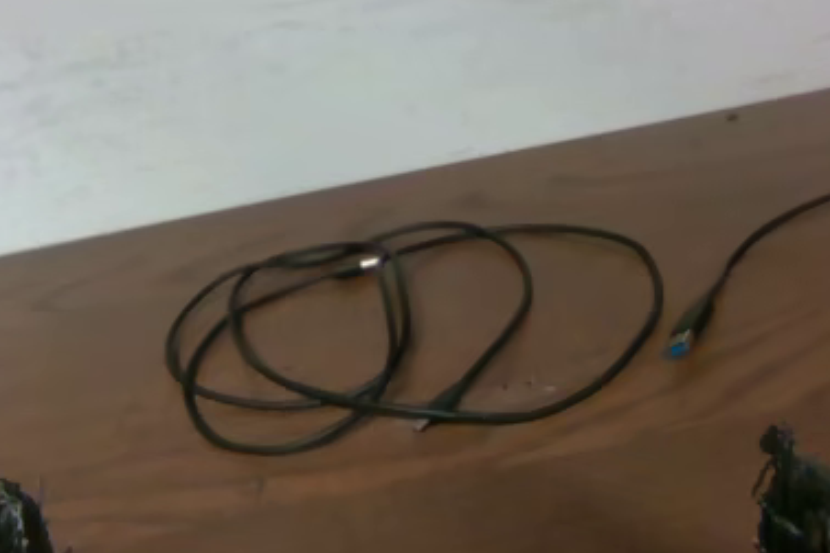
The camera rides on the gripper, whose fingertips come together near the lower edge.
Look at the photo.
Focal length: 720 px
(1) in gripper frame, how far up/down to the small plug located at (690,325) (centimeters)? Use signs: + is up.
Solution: -10.5
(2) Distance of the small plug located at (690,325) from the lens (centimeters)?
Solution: 37.3
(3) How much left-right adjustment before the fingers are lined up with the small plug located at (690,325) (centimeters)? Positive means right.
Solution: 15.9
